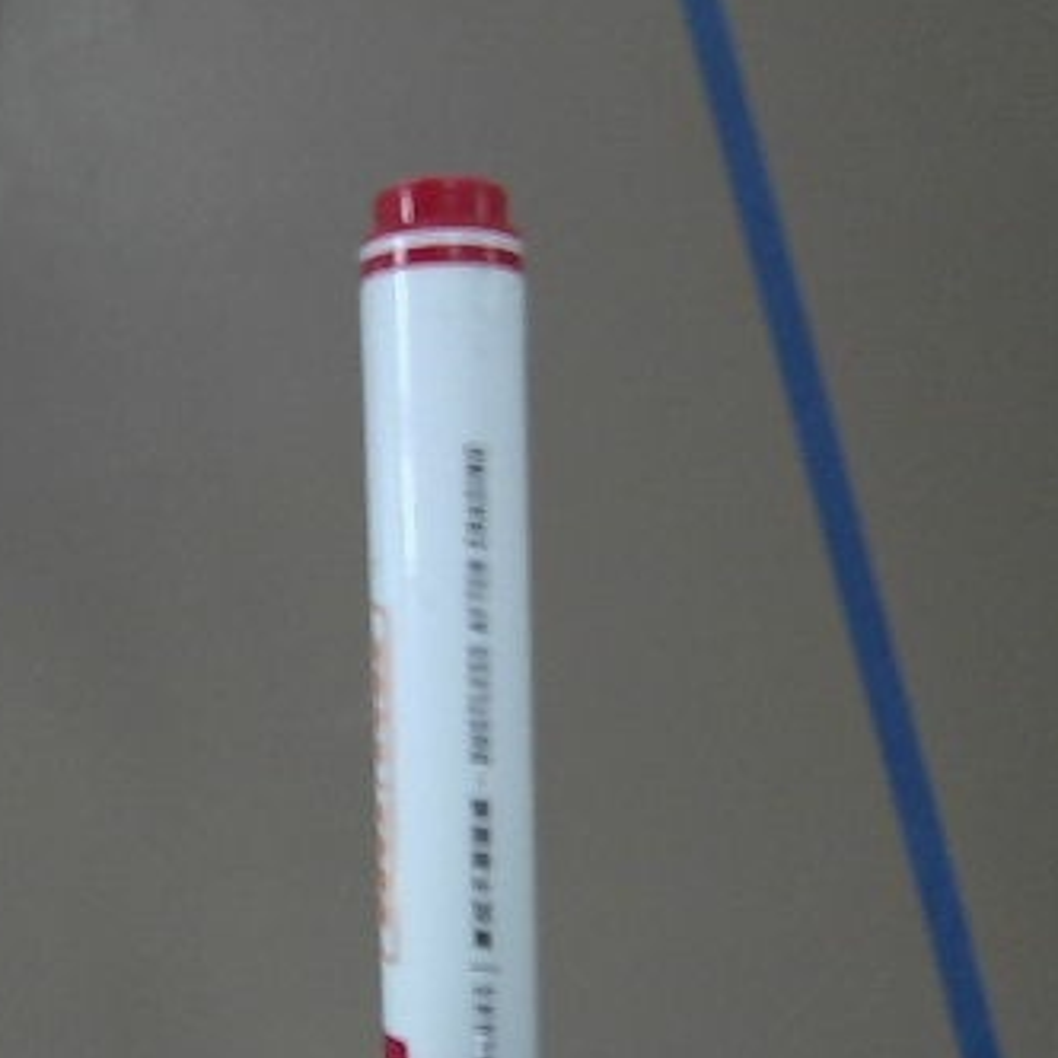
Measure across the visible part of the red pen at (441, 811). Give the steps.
True span: about 1.3 cm
Opposite edges: (378, 812), (534, 810)
Span in pixels = sqrt((534 - 378)^2 + (812 - 810)^2) = 156 px
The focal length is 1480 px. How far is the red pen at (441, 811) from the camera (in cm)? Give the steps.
Depth = focal length * true span / span in pixels = 1480 * 1.3 / 156 = 12.3 cm
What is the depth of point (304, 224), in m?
0.41
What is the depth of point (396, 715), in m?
0.12
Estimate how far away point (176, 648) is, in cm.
45.2
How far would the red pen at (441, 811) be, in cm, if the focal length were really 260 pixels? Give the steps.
Depth = focal length * true span / span in pixels = 260 * 1.3 / 156 = 2.2 cm
